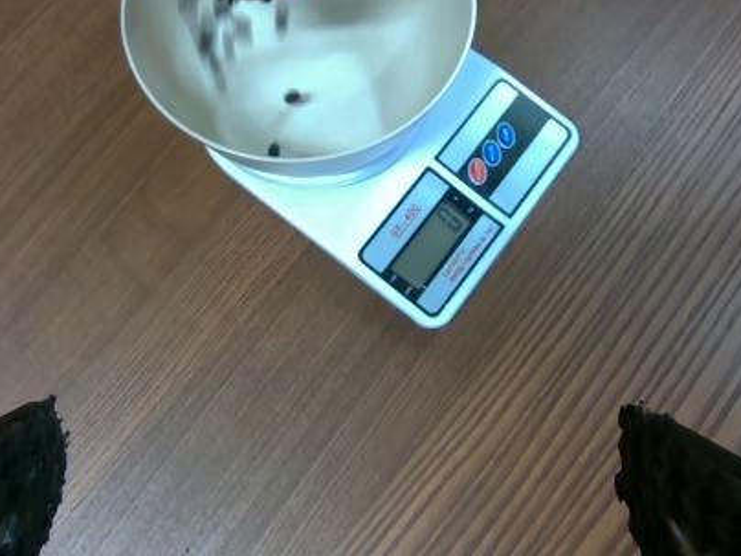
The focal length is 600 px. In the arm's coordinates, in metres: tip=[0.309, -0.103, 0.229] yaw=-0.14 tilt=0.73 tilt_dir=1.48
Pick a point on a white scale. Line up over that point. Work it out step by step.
White scale: at (415, 219)
Going straight down, the gripper lands at: (371, 406)
Gap right in the image ≈ 0.025 m
Gap up in the image ≈ 0.101 m
Image right, in the arm's axes = (cos(yaw), sin(yaw)) = (cos(-0.14), sin(-0.14)) = (0.990, -0.140)
Image up, in the arm's axes = (-sin(yaw), cos(yaw)) = (0.140, 0.990)
Move = gap right × image right + gap up × image up = 0.025 × (0.990, -0.140) + 0.101 × (0.140, 0.990) = (0.039, 0.096) m
Goal = tip + move = (0.309, -0.103) + (0.039, 0.096) = (0.348, -0.007) m
Length of the move = √(0.039² + 0.096²) = 0.104 m
Already lined up (within 0.02 m)? 0.104 ≥ 0.02, so no
